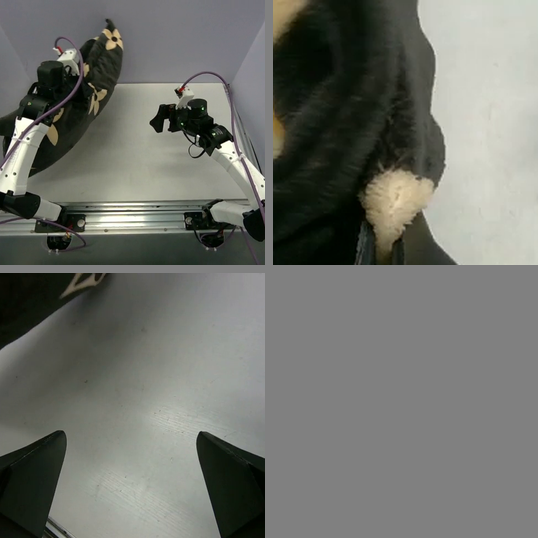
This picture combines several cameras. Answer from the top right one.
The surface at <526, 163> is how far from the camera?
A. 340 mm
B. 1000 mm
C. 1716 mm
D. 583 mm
D
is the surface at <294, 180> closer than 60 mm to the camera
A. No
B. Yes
A
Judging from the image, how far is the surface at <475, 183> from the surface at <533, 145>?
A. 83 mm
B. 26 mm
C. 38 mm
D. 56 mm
A
